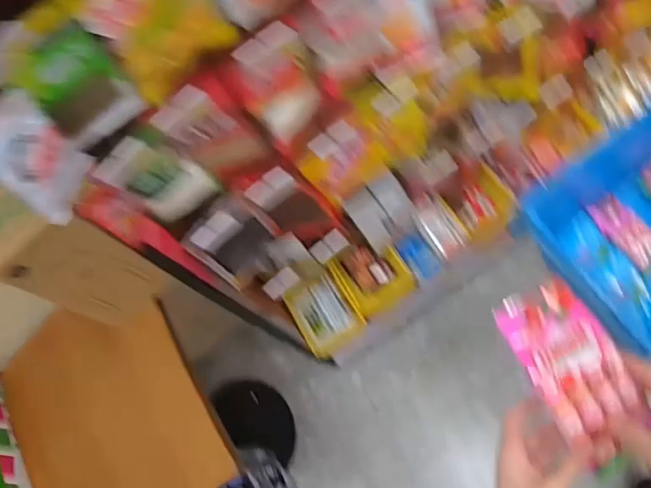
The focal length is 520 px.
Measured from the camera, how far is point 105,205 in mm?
751

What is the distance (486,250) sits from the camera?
4.706 feet

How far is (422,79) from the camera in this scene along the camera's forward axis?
1025 millimetres

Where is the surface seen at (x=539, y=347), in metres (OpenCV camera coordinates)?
(0.196, 0.096, 0.445)

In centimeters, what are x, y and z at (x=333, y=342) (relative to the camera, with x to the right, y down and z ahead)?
(1.7, 27.1, 143.9)

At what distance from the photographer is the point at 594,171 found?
99.2cm

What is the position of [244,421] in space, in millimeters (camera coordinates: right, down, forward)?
(-276, 539, 1559)

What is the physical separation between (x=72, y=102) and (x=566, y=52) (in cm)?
108.6

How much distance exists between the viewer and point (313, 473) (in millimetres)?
1513

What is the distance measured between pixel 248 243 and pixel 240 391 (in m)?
0.673

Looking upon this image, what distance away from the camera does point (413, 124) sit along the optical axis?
3.560 feet

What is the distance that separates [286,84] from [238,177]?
20.6cm

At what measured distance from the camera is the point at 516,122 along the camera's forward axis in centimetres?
117.5

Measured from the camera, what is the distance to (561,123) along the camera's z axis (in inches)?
53.80

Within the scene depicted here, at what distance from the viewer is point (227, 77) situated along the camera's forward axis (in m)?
0.749

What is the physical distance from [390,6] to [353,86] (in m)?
0.165
